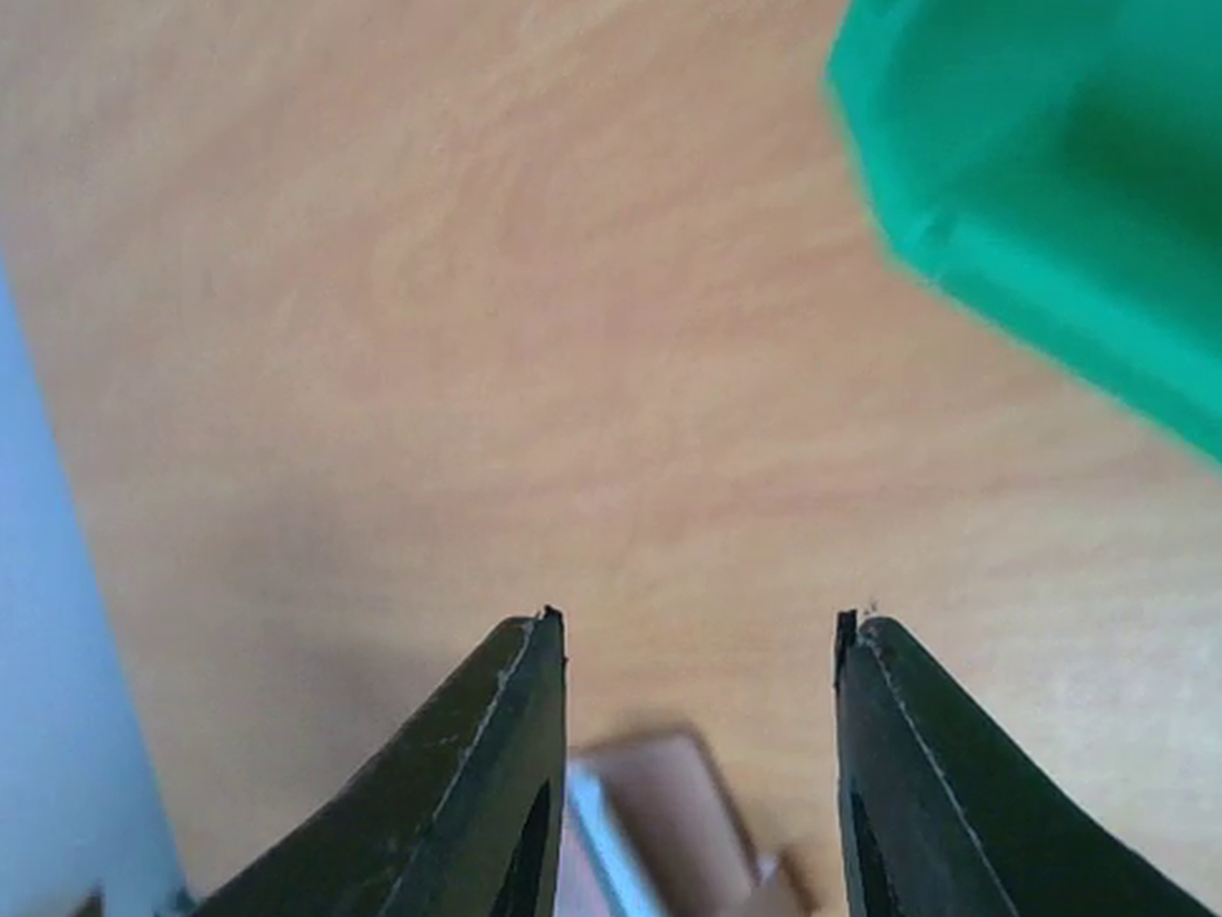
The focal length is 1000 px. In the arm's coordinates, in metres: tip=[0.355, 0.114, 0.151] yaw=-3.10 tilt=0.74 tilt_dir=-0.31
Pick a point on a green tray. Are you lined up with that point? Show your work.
Green tray: pixel (1167, 69)
Spot straight below the gripper: (1095, 407)
Offset right in the picture ≈ -0.002 m
Offset up in the picture ≈ 0.058 m
Picture right, in the arm's axes = (cos(yaw), sin(yaw)) = (cos(-3.10), sin(-3.10)) = (-0.999, -0.042)
Picture up, in the arm's axes = (-sin(yaw), cos(yaw)) = (0.042, -0.999)
Move = offset right · picture right + offset up · picture up = -0.002 · (-0.999, -0.042) + 0.058 · (0.042, -0.999) = (0.004, -0.058) m
New position = tip + move = (0.355, 0.114) + (0.004, -0.058) = (0.359, 0.056) m
Length of the move = √(0.004² + (-0.058)²) = 0.058 m
Lined up (within 0.02 m)? 0.058 ≥ 0.02, so no
